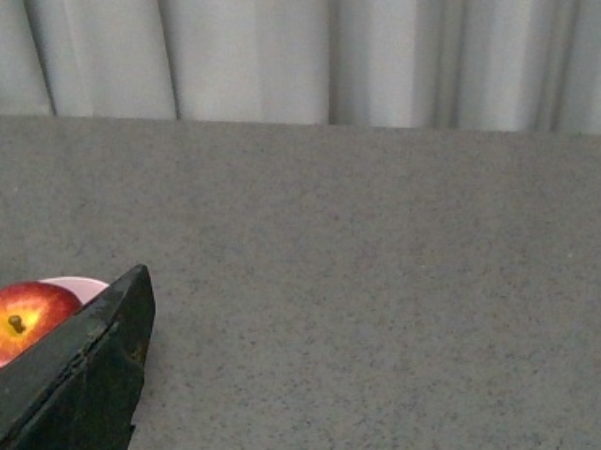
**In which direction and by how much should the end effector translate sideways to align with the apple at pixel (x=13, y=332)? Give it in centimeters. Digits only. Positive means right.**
-19.8

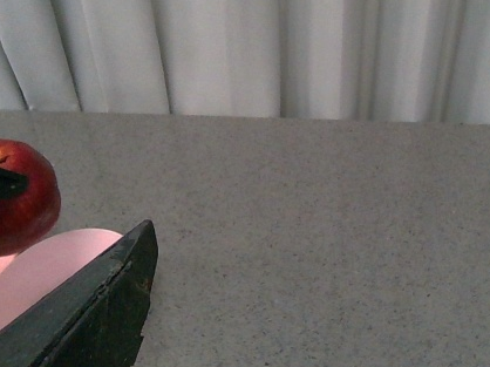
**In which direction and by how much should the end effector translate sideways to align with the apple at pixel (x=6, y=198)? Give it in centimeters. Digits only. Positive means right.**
-18.3

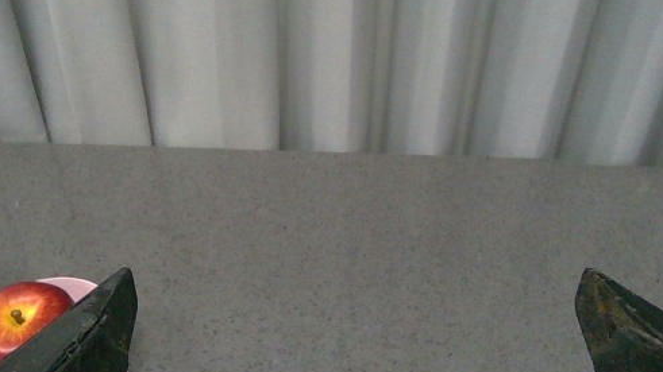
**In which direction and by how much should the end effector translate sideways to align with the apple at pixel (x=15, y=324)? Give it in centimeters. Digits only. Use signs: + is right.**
-20.0

